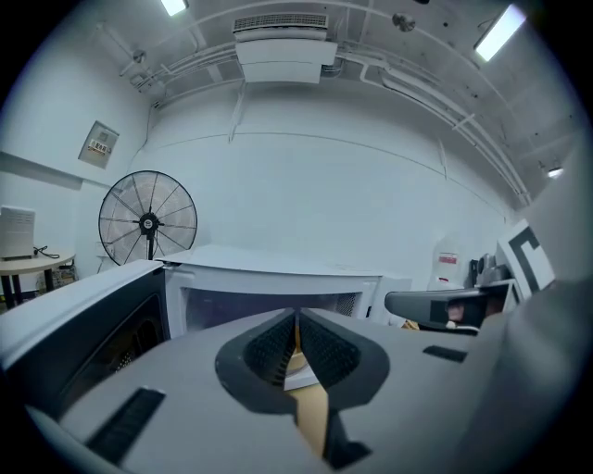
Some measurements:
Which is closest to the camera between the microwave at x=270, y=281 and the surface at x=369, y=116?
microwave at x=270, y=281
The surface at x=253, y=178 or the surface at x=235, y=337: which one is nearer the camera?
surface at x=235, y=337
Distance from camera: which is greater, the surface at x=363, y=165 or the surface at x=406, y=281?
surface at x=363, y=165
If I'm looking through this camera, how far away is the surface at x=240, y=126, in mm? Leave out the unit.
1352
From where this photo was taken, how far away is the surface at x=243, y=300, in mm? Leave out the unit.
403
